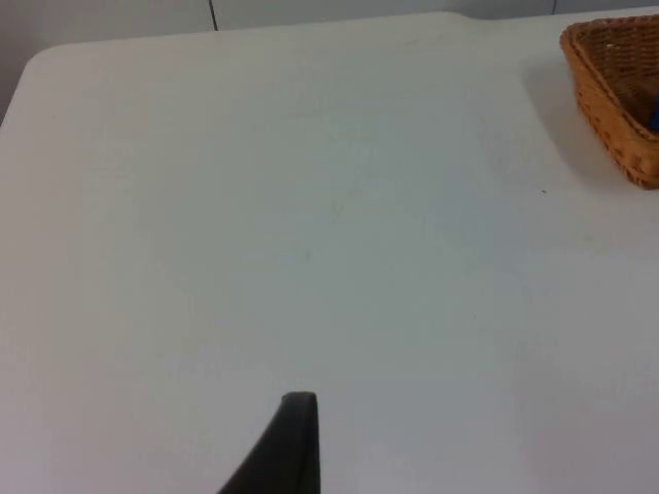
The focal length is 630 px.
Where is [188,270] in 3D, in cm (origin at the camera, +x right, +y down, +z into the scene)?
(-11.4, 0.9, 49.7)

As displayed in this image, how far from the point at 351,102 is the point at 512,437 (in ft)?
1.205

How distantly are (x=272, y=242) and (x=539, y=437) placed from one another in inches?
9.71

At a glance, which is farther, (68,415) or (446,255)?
(446,255)

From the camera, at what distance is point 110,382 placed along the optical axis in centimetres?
43.4

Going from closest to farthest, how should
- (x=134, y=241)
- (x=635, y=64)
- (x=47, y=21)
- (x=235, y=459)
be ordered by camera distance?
(x=235, y=459) < (x=134, y=241) < (x=635, y=64) < (x=47, y=21)

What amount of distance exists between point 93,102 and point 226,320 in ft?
1.045

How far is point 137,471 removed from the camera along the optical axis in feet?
1.286

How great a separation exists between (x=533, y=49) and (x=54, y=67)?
51.5 cm

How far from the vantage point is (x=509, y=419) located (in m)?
0.407

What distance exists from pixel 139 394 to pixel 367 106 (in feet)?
1.159

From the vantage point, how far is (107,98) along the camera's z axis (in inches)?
25.54

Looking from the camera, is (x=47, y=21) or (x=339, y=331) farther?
(x=47, y=21)

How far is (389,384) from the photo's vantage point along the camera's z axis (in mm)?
426

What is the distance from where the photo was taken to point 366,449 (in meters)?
0.397

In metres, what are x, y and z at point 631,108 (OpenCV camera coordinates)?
(0.276, -0.139, 0.590)

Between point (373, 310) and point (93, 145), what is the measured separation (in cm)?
32.4

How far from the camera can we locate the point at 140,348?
17.74 inches

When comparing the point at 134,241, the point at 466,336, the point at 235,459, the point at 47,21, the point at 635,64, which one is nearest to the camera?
the point at 235,459

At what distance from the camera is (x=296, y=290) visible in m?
0.480

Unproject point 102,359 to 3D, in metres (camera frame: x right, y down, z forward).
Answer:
(-0.162, 0.071, 0.446)

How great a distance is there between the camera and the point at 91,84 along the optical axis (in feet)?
2.185
